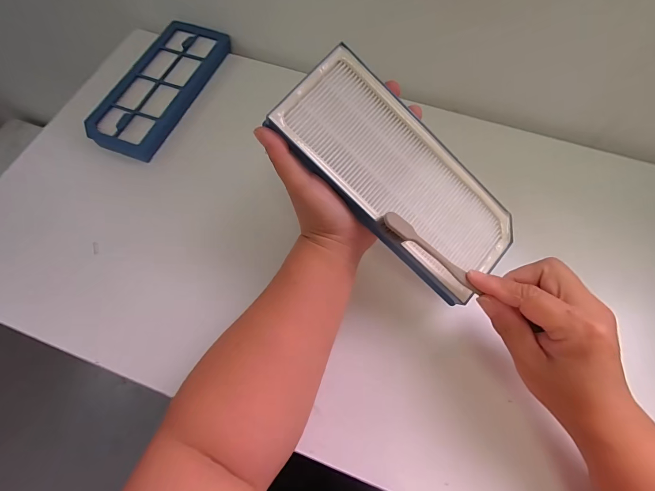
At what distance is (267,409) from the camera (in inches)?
8.75

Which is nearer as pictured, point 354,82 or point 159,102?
point 354,82

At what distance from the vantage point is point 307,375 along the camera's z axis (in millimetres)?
245

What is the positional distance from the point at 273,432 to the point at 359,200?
17.2 centimetres

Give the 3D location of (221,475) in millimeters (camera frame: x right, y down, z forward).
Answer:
(-63, 137, 198)

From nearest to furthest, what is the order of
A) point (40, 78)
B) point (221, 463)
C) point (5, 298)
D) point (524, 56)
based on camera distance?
point (221, 463), point (5, 298), point (524, 56), point (40, 78)

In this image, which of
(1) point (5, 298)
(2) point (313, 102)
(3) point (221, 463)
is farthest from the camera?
(1) point (5, 298)

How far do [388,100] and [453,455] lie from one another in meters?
0.284

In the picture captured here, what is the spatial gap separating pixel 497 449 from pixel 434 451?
0.165ft

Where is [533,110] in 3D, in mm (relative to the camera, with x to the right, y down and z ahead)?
(237, -156, 382)

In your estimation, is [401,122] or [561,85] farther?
[561,85]

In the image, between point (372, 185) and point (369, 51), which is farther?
point (369, 51)

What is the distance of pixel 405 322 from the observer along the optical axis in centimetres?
30.6

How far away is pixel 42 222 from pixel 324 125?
348 millimetres

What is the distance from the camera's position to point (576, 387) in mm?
201

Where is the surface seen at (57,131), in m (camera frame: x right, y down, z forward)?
(-0.328, -0.139, 0.404)

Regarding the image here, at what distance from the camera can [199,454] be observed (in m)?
0.201

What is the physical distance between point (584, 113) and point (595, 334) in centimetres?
28.9

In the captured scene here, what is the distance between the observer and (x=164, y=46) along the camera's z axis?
1.408 feet

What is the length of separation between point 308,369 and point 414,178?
165mm

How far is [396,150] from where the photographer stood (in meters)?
0.257

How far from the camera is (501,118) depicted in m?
0.404

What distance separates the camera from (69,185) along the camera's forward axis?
0.405m
